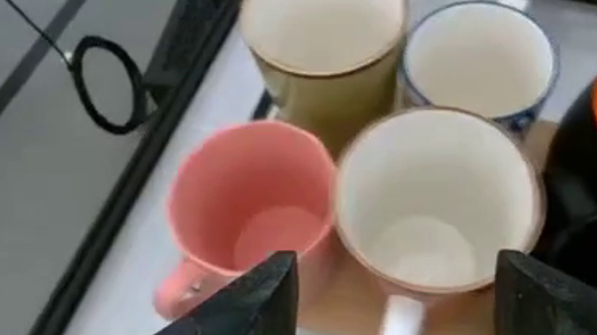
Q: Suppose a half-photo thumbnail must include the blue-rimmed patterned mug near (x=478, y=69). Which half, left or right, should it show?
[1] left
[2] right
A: 2
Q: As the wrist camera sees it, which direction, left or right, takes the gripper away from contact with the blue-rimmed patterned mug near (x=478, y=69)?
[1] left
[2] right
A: 1
